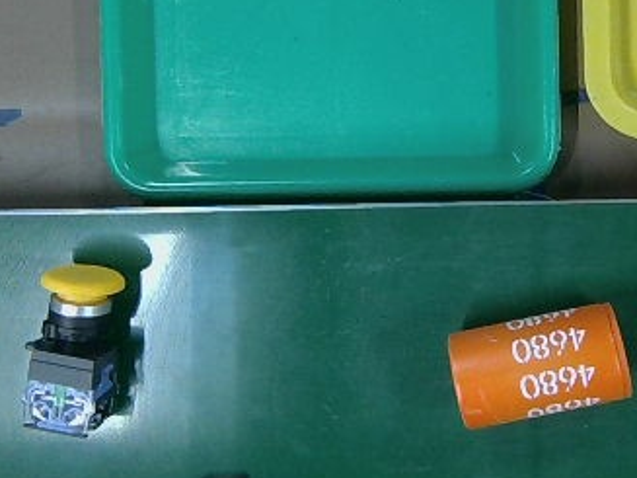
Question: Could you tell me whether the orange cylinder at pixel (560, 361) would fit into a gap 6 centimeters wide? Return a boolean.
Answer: true

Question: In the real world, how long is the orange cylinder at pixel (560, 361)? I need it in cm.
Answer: 8.3 centimeters

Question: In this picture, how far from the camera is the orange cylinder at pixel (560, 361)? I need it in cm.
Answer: 43.1 centimeters

